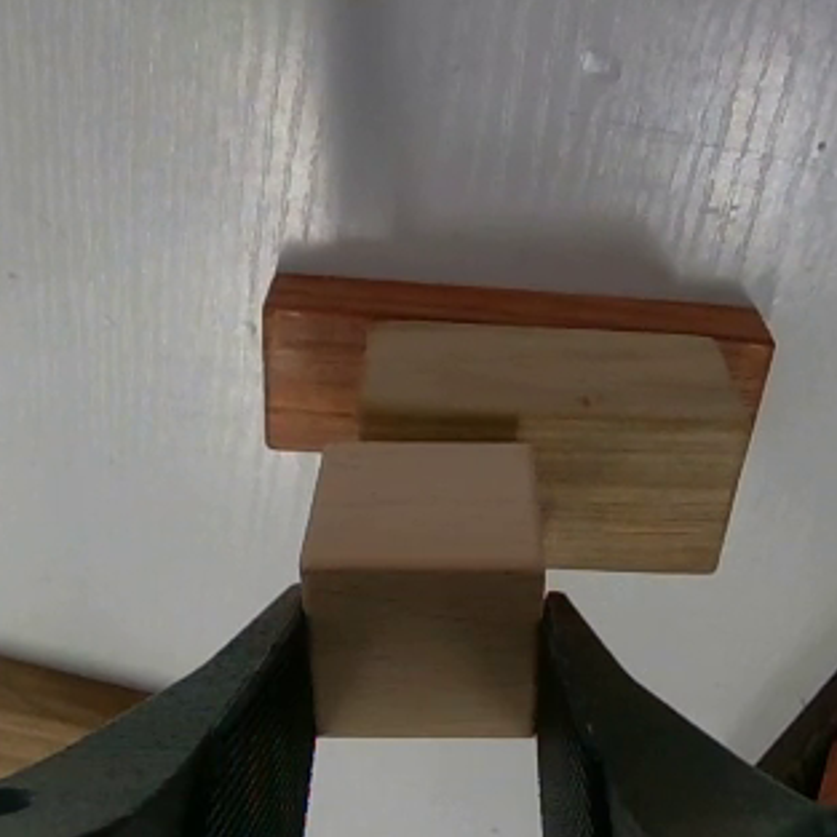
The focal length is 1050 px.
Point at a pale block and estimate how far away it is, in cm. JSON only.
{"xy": [423, 557], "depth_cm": 12.4}
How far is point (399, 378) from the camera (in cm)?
16.3
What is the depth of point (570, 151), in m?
0.176
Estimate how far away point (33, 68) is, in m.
0.168
